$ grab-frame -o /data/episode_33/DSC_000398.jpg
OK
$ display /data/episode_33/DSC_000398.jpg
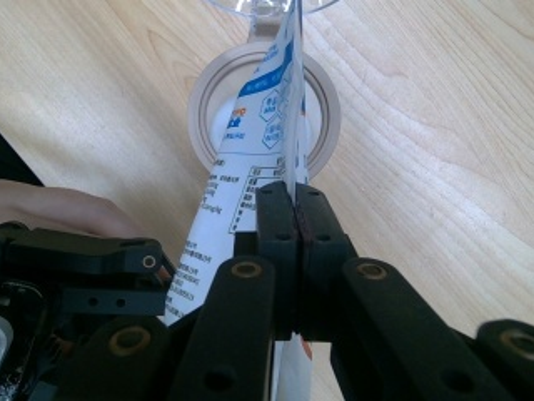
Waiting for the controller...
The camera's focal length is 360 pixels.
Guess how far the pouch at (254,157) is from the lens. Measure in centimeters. 14.5 cm
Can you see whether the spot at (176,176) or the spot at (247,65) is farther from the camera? The spot at (176,176)
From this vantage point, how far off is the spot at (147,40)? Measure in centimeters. 27.5 cm
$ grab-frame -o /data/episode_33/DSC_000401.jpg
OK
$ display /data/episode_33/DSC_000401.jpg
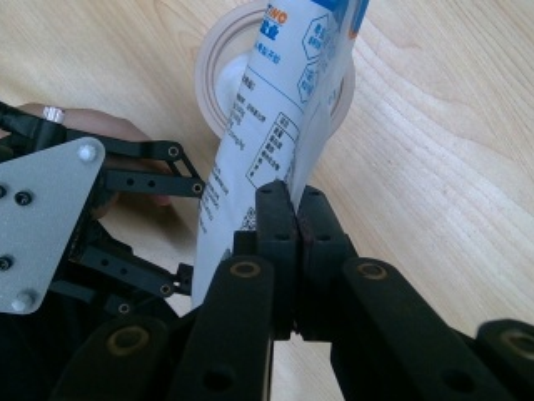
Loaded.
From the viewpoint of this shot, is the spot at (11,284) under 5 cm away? No
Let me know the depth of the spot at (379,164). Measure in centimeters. 27.2 cm
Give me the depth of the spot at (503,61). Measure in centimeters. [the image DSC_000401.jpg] 27.1 cm
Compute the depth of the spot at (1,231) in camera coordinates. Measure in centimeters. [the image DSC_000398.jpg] 12.8 cm
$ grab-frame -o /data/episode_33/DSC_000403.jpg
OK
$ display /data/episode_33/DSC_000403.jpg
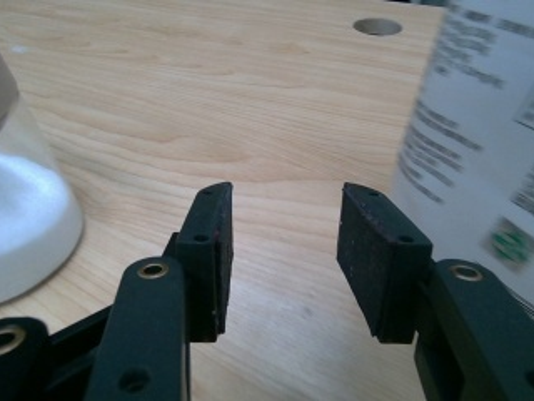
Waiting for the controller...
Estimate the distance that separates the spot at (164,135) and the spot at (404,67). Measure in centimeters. 21.0 cm
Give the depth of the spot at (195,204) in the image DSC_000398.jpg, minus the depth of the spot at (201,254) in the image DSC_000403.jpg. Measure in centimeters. 20.7 cm
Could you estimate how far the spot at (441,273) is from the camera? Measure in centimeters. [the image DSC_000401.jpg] 27.6 cm
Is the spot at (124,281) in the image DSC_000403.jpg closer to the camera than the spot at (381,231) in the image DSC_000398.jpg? Yes
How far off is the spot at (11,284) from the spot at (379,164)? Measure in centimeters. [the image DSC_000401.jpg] 23.5 cm
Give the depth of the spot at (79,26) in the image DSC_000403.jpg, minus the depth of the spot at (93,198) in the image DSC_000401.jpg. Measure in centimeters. 23.0 cm
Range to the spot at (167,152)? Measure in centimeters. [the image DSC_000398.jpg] 27.7 cm
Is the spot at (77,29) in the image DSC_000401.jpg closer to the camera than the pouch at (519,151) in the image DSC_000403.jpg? No
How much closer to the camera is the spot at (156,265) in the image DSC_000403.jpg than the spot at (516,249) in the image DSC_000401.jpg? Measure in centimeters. 20.5 cm
